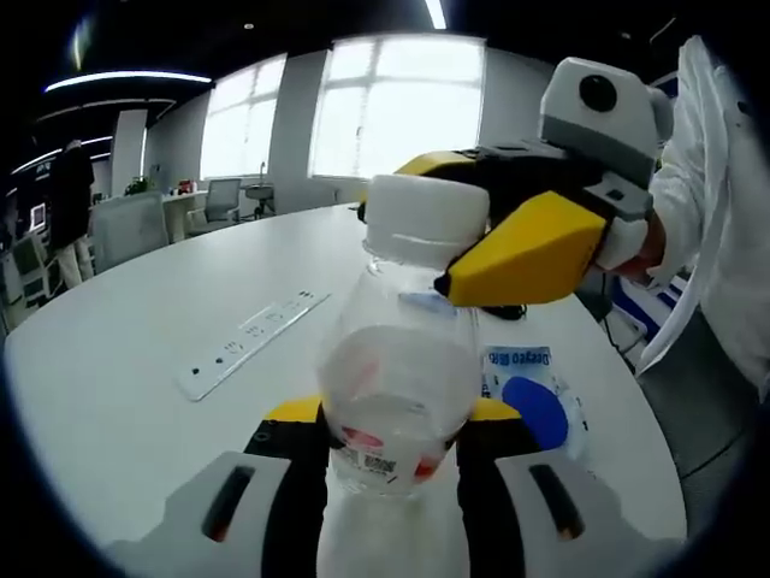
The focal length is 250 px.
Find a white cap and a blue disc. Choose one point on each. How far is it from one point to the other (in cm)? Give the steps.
White cap: pixel (424, 219), depth ≈ 6.1 cm
Blue disc: pixel (542, 410), depth ≈ 21.0 cm
Gap in the image plane ≈ 21.0 cm
Depth gap = 21.0 - 6.1 = 14.9 cm
Total distance = √(gap in the image plane² + depth gap²) = √(21.0² + 14.9²) = 25.7 cm
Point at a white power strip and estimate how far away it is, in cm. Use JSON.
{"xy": [214, 366], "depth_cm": 22.2}
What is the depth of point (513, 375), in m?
0.268
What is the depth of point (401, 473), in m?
0.080
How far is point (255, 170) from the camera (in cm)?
277.5
